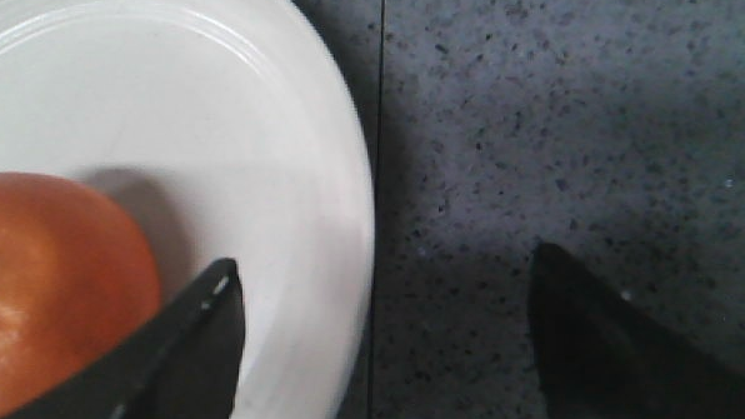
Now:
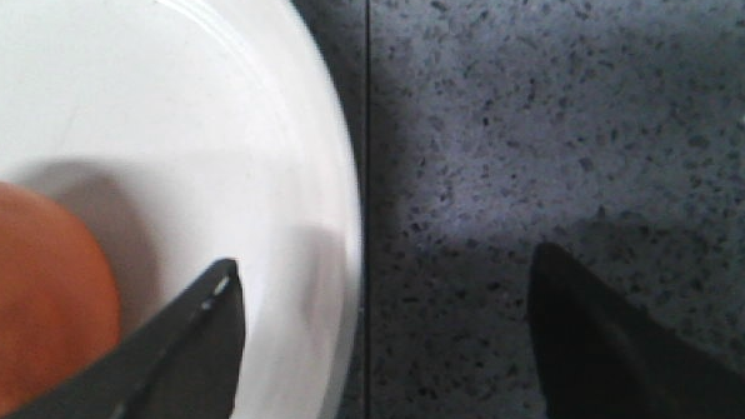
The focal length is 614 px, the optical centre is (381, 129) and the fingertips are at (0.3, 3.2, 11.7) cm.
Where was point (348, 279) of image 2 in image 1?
[360, 275]
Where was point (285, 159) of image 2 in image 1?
[308, 171]
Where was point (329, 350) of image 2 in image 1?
[341, 337]
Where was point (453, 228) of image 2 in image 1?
[448, 235]
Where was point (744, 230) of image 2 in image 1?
[691, 243]
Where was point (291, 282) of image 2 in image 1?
[309, 277]
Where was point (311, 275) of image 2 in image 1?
[327, 272]
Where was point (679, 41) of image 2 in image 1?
[639, 86]
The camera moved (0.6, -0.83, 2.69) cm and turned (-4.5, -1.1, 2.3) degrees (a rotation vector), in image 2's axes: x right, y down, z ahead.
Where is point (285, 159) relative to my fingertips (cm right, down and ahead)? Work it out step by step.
Same point in image 1: (308, 171)
Lens distortion: small
With the camera's turn undone = (308, 171) rotated by (4.5, 1.1, -2.3) degrees = (321, 125)
Shift in x = 321 - 285 = 36 px
Pixels from centre = 321 - 381 = -60 px
Depth = (focal length * move right - pixels from centre * move ahead) / shift = (614 * 0.6 - (-60) * 2.69) / 36 = (368.4 - (-161.4)) / 36 = 529.8 / 36 = 14.7 cm
Right of the camera = (x - centre x) * depth / focal length = (285 - 381) * 14.7 / 614 = -2.3 cm
Down from the camera = (y - centre y) * depth / focal length = (159 - 129) * 14.7 / 614 = 0.7 cm
Offset = (right, down, depth) - fingertips = (-2.3, 0.7, 14.7) - (0.3, 3.2, 11.7) = (-2.6, -2.5, 3.0) cm
Between the fingers? no
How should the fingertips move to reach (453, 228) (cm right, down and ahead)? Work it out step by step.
Same point in image 1: (448, 235)
Lens distortion: small
With the camera's turn undone = (448, 235) rotated by (4.5, 1.1, -2.3) degrees = (462, 183)
Shift in y = 183 - 228 = -45 px
Pixels from centre = 183 - 129 = 54 px
Depth = (focal length * move down - pixels from centre * move ahead) / shift = (614 * (-0.83) - 54 * 2.69) / (-45) = (-509.62 - 145.26) / (-45) = -654.88 / (-45) = 14.6 cm
Right of the camera = (x - centre x) * depth / focal length = (453 - 381) * 14.6 / 614 = 1.7 cm
Down from the camera = (y - centre y) * depth / focal length = (228 - 129) * 14.6 / 614 = 2.4 cm
Offset = (right, down, depth) - fingertips = (1.7, 2.4, 14.6) - (0.3, 3.2, 11.7) = (1.4, -0.8, 2.9) cm
Between the fingers? no
